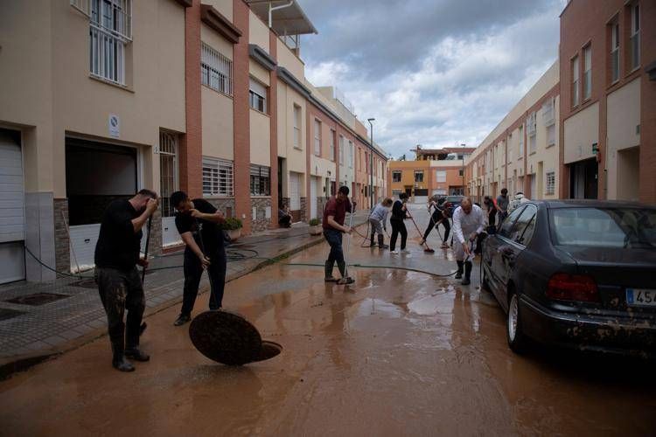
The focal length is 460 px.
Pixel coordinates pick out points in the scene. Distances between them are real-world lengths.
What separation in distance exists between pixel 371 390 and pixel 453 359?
107 cm

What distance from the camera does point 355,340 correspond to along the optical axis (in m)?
4.80

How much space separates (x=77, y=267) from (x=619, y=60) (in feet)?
43.0

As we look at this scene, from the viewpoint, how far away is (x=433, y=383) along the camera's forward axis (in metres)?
3.72

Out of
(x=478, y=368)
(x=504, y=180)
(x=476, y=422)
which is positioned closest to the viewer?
(x=476, y=422)

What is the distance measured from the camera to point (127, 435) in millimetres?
2979

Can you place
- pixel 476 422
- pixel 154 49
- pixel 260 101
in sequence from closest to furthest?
pixel 476 422
pixel 154 49
pixel 260 101

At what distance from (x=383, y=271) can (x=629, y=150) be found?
286 inches

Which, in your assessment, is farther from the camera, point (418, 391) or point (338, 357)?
point (338, 357)

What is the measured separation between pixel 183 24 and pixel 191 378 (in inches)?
396

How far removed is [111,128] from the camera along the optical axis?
28.8 ft

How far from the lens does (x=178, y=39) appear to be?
1120cm

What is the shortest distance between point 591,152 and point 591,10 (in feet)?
13.2

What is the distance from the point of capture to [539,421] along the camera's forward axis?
3127 mm

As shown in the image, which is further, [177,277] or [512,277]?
[177,277]

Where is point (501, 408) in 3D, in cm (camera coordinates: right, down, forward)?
(125, 137, 330)

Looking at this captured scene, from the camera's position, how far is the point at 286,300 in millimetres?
6684

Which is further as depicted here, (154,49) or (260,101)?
(260,101)

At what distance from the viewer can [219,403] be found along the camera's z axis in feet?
11.2

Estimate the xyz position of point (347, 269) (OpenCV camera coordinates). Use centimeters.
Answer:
(39, 102, 913)

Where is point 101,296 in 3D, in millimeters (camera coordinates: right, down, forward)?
(-1998, 692, 4039)

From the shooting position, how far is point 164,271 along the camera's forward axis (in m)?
8.48

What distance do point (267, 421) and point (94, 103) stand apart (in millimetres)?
7396
